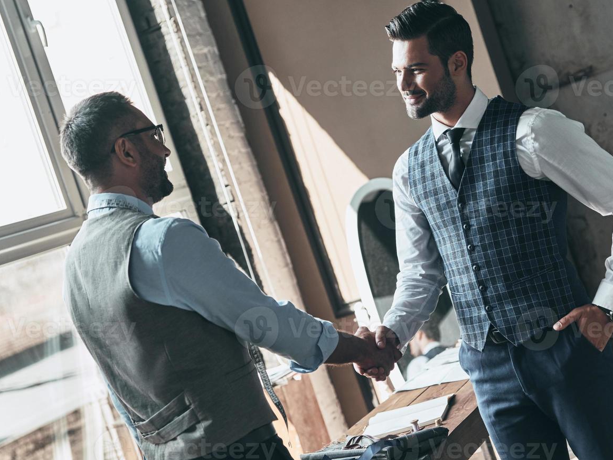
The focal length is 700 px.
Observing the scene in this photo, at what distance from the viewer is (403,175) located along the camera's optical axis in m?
1.79

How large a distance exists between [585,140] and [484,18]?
1.66 m

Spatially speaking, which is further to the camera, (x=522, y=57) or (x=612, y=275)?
(x=522, y=57)

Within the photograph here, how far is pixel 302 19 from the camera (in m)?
3.57

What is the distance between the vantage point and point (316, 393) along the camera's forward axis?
3.71m

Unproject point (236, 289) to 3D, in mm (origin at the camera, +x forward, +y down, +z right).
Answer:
(1467, 125, -148)

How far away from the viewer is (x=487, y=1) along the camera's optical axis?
3.12 metres

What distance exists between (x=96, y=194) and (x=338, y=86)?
2.16m

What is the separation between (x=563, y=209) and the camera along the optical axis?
160 centimetres

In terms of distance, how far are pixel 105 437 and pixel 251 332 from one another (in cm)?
187

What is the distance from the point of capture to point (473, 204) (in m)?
1.59

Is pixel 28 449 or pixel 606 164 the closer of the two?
pixel 606 164

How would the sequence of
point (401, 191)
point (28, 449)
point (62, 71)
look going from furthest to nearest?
point (62, 71)
point (28, 449)
point (401, 191)

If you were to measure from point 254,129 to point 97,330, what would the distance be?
8.02 ft

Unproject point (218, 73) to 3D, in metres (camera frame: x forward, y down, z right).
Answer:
(3.75, -0.85, -0.48)

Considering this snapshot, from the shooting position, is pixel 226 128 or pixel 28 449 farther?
pixel 226 128

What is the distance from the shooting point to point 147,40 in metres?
3.66

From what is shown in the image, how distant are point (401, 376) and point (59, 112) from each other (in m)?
1.97

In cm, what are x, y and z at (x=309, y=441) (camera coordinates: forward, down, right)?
(359, 109, 1)

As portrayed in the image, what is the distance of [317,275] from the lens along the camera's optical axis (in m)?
3.79

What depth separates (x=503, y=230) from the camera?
156 centimetres

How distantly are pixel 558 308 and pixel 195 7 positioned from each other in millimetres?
2833

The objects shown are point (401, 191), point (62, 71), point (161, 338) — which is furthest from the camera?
point (62, 71)
